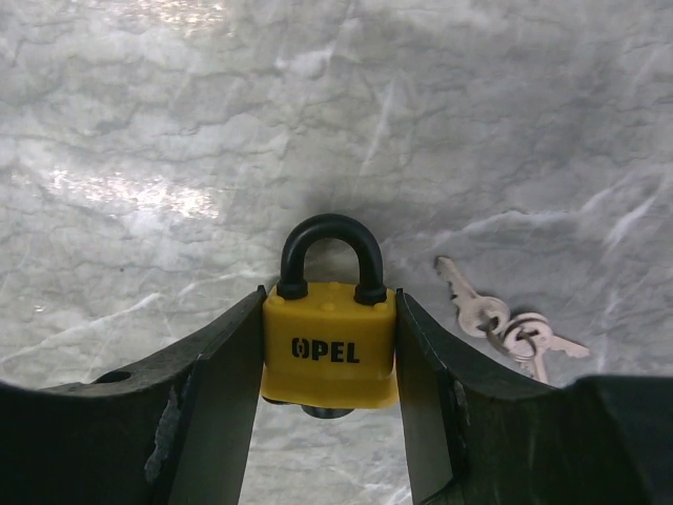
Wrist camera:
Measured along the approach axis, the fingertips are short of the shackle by 0.7 cm.
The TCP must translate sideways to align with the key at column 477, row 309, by 5.7 cm right.
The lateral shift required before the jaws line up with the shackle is 0.3 cm right.
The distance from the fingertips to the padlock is 2.2 cm.
